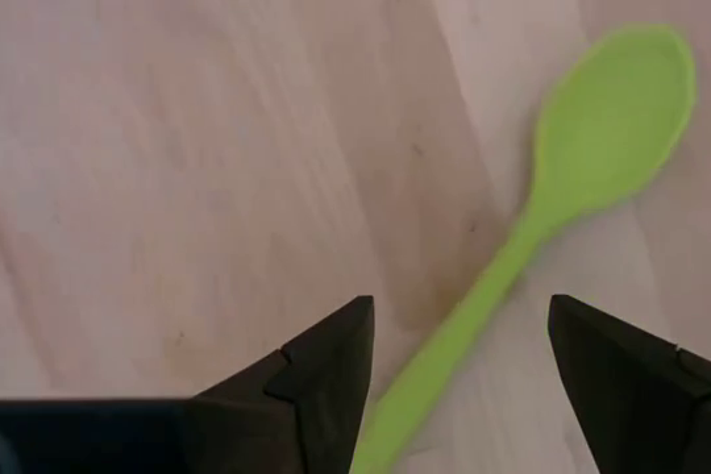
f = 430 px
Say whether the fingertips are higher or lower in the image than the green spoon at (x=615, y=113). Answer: In the image, the fingertips appear lower than the green spoon at (x=615, y=113).
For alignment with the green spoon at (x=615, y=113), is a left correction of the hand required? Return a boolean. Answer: false
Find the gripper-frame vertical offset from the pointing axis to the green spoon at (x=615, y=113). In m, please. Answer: The gripper should go 0.05 m up.
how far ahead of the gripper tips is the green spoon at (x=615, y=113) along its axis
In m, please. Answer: Something like 0.05 m.
